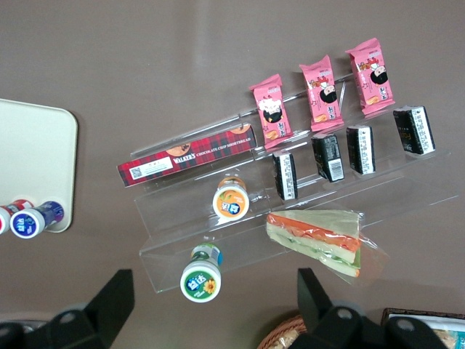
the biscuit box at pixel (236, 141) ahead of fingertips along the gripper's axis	32.1 cm
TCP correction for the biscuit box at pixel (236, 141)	Right 0.9 cm, up 6.8 cm
